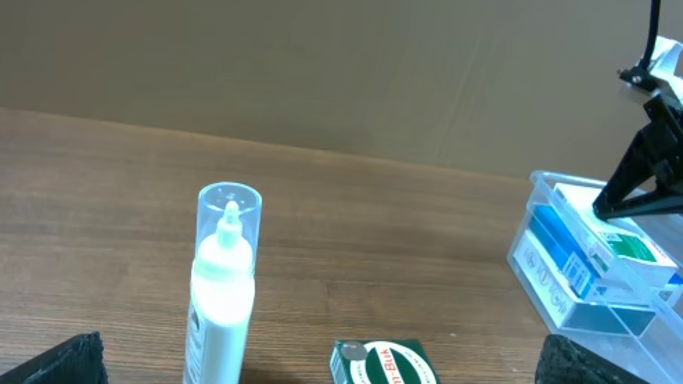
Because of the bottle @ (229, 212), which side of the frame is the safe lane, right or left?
right
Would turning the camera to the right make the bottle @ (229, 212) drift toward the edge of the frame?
yes
